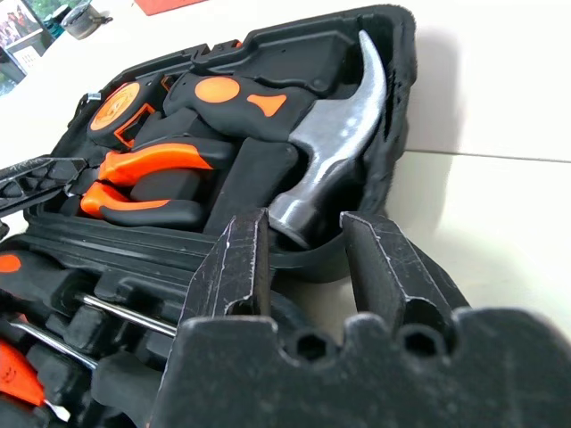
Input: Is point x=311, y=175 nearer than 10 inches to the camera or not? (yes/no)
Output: Yes
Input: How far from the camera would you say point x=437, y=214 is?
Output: 5 inches
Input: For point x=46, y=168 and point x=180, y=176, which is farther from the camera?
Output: Point x=46, y=168
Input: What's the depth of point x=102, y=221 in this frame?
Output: 7 inches
